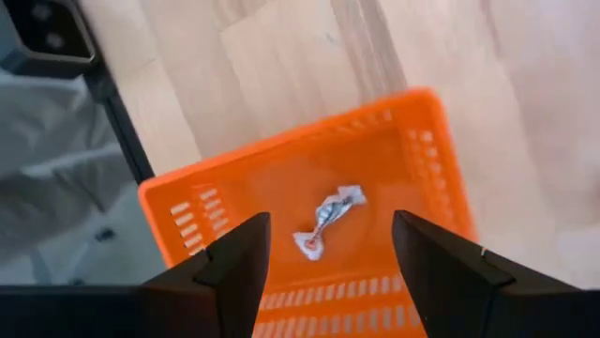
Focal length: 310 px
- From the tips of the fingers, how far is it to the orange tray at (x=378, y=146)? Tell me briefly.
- Around 82 millimeters, I'd say.
